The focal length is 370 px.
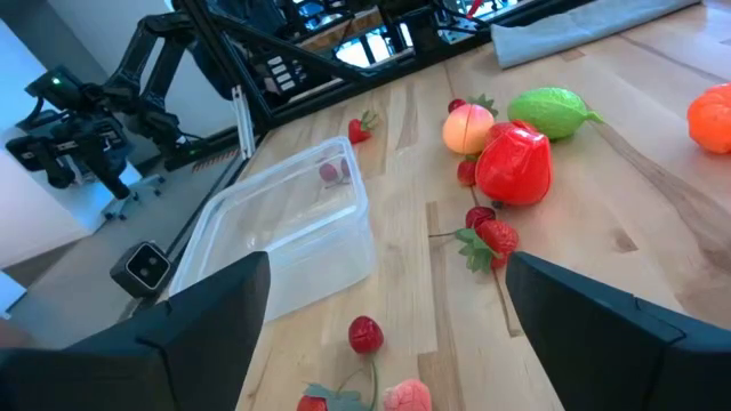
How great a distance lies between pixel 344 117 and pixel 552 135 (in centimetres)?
39.0

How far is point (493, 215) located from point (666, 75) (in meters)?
0.243

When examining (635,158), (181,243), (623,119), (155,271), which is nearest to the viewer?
(635,158)

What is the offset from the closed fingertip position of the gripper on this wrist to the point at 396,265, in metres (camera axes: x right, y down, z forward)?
(0.017, 0.031, 0.197)

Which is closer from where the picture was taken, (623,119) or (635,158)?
(635,158)

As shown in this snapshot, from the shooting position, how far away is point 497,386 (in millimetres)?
200

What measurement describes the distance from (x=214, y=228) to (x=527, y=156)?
0.903ft

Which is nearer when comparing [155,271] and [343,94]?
[155,271]

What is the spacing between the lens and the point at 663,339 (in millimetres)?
60

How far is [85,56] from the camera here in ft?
11.066

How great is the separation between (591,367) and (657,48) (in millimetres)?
472

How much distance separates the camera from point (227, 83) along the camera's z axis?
72.7 centimetres

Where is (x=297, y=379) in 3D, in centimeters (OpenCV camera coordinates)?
(-4.6, 12.2, 25.8)

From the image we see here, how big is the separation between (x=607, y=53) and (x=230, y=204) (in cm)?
46.9

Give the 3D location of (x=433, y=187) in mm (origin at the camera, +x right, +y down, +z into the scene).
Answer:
(69, -17, 371)

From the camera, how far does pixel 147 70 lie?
30.57 inches

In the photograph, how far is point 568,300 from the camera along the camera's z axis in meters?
0.082

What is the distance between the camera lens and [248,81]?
729 mm

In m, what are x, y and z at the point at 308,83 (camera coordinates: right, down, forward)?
(-0.114, -0.251, 0.770)

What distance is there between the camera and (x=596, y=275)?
225 millimetres

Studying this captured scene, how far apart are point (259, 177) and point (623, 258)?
322mm

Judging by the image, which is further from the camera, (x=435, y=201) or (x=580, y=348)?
(x=435, y=201)

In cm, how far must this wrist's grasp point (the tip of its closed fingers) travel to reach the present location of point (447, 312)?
15.7

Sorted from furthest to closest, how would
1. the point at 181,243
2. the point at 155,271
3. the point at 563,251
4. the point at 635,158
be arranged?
the point at 181,243
the point at 155,271
the point at 635,158
the point at 563,251

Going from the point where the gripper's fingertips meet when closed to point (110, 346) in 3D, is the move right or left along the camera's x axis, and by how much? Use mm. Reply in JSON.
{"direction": "left", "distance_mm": 49}

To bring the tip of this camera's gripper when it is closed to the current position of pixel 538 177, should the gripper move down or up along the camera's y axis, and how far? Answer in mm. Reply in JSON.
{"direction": "up", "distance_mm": 38}

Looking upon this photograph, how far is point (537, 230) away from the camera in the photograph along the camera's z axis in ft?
0.896
